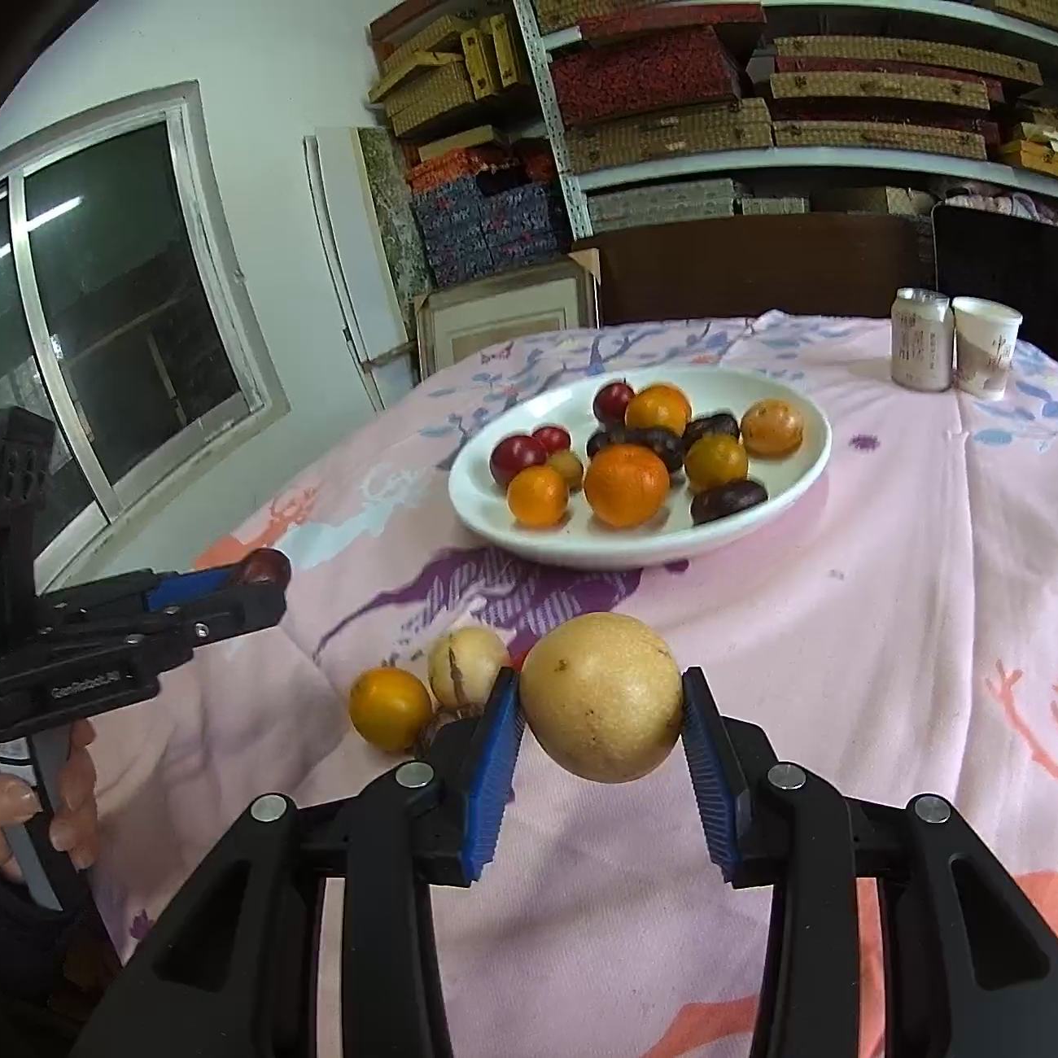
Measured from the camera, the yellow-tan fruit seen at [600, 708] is 10.3 centimeters away.
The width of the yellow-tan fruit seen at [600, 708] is 3.6 centimeters.
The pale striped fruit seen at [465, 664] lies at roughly 20.2 centimeters from the camera.
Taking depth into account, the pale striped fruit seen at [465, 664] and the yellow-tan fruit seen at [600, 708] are 11.6 centimeters apart.
